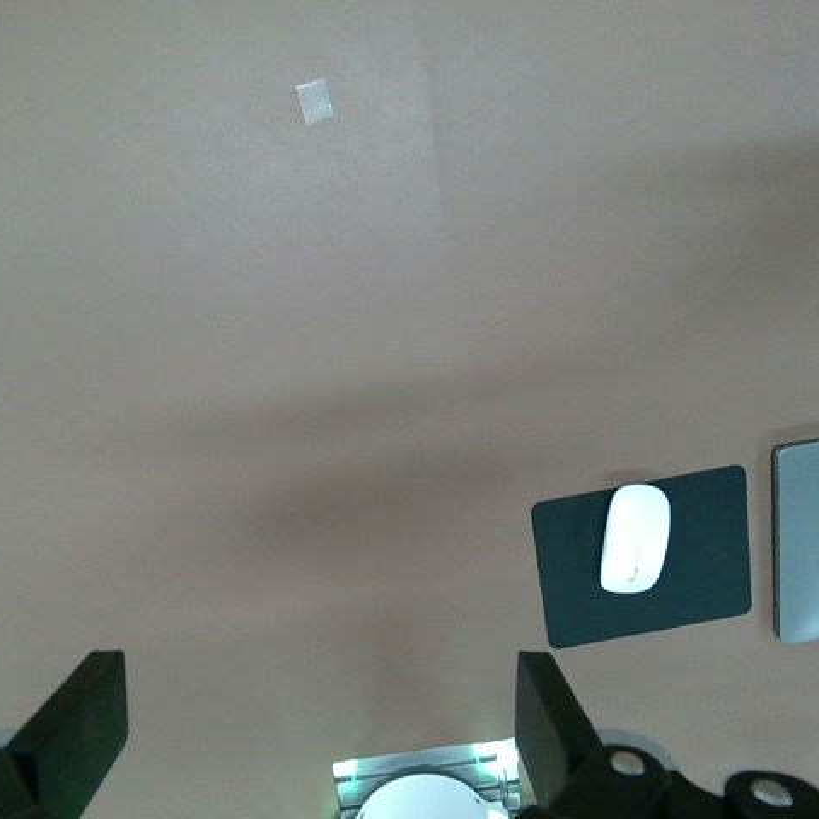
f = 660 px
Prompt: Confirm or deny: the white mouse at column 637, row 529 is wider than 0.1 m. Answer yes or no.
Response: no

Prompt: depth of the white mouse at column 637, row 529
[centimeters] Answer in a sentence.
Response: The estimated depth of the white mouse at column 637, row 529 from the camera is 61.6 cm.

